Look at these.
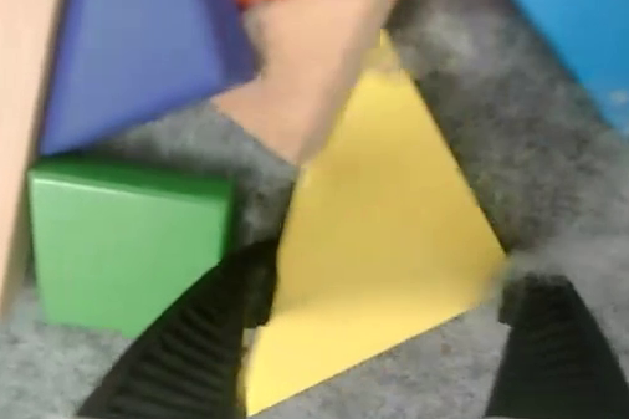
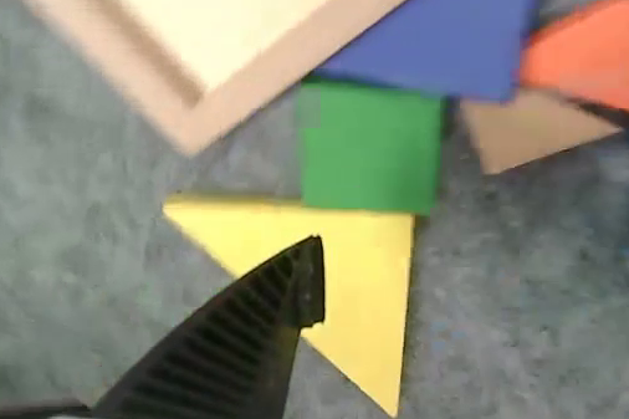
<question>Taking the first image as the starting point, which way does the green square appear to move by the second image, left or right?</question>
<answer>right</answer>
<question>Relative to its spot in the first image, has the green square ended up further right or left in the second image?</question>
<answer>right</answer>
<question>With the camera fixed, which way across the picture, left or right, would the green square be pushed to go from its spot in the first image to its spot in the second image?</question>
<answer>right</answer>
